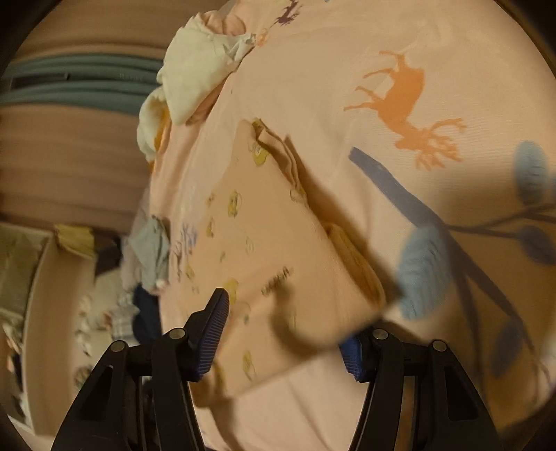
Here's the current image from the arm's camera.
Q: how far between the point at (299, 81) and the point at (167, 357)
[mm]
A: 214 mm.
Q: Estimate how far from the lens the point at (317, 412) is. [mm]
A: 95 mm.
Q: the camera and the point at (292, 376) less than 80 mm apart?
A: No.
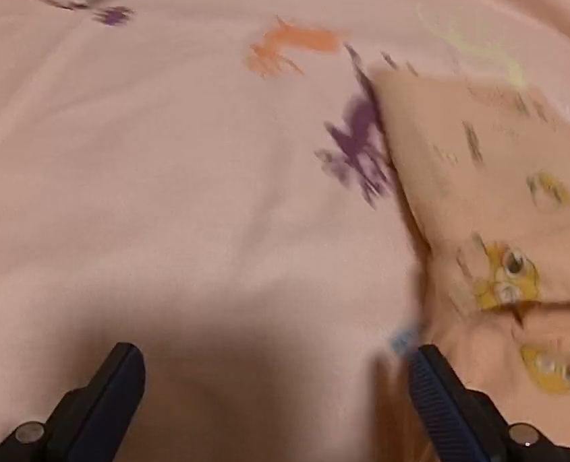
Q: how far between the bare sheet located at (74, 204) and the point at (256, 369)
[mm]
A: 93 mm.
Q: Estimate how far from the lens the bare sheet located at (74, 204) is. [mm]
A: 147 mm.
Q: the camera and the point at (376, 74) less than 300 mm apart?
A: Yes.
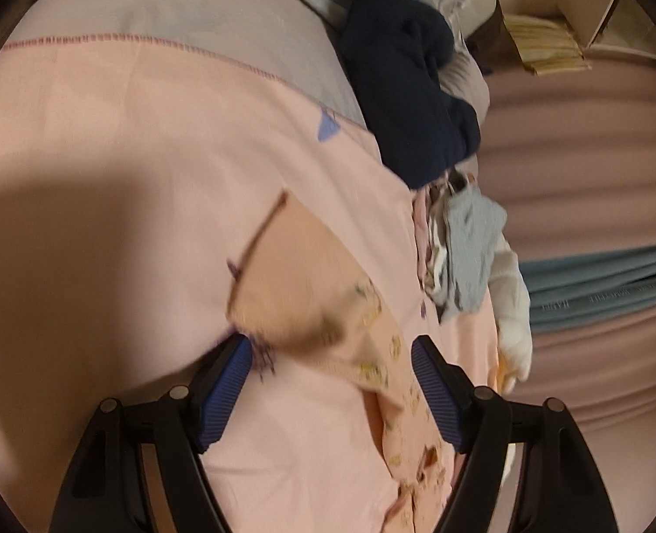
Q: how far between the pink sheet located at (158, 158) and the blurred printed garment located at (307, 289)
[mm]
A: 89 mm.
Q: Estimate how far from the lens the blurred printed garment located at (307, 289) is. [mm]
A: 129 mm.
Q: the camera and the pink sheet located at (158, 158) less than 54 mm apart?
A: No.
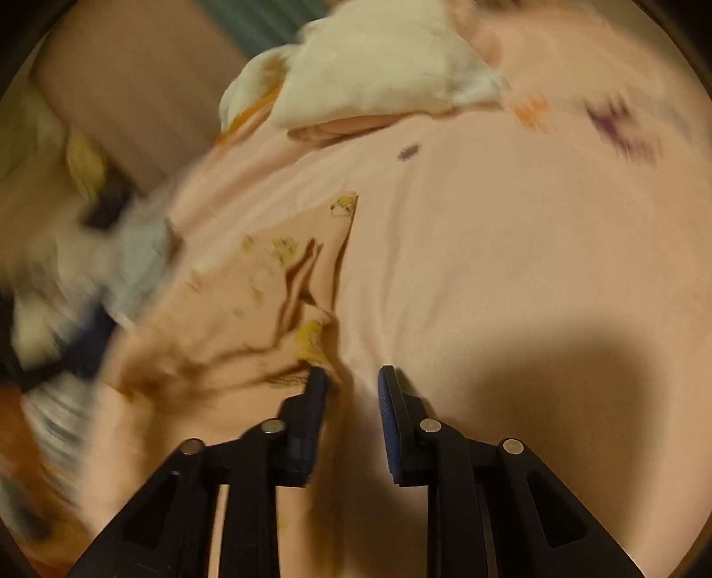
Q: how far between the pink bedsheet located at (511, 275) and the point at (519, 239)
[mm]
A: 22 mm.
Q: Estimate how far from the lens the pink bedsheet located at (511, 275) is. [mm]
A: 102 mm.
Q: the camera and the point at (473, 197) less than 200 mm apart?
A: Yes.
